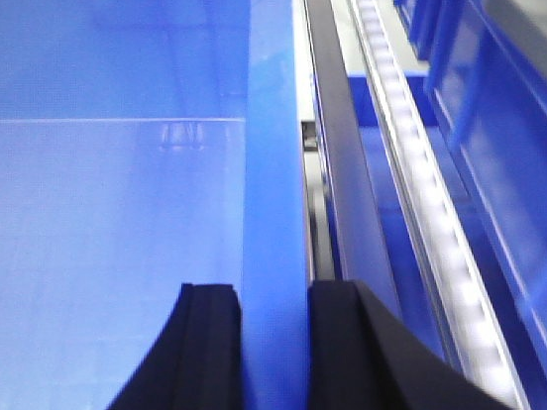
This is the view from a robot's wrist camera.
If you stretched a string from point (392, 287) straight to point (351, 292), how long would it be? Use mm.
around 258 millimeters

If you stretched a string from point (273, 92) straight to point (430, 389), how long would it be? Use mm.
around 85 millimeters

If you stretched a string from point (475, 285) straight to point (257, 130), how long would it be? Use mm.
around 350 millimeters

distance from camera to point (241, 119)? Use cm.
around 36.5 centimeters

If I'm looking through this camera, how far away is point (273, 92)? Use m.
around 0.132 meters

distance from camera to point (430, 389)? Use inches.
around 2.9 inches

